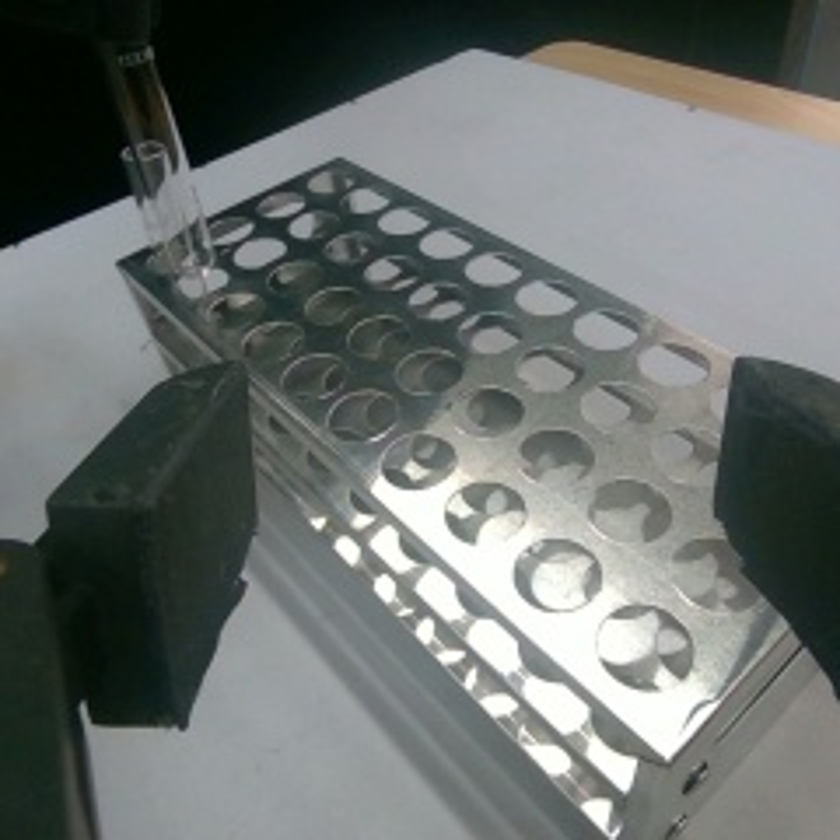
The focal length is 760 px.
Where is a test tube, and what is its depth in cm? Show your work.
Position in the image: (159, 169)
Endpoints: (131, 178), (188, 162)
Apparent size = sqrt((188 - 131)^2 + (178 - 162)^2) = 59 px
True size ≈ 1.8 cm
Distance from the camera = focal length * true size / apparent size = 760 * 1.8 / 59 = 23.2 cm
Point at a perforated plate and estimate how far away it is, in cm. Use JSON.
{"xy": [491, 411], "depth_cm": 19.8}
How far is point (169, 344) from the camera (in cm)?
27.7
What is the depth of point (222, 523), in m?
0.088
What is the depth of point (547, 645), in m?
0.151
